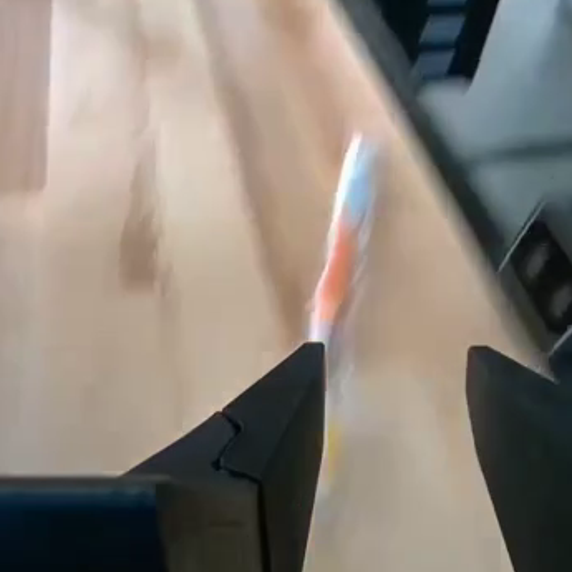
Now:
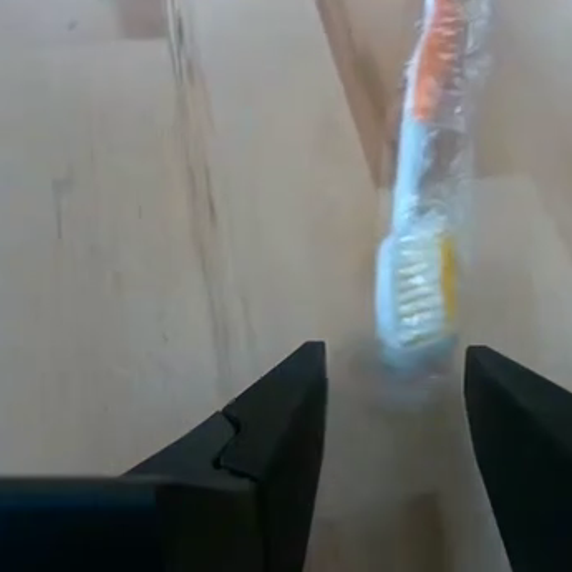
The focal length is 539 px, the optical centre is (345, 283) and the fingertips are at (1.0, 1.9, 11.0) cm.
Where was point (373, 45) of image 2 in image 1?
[298, 275]
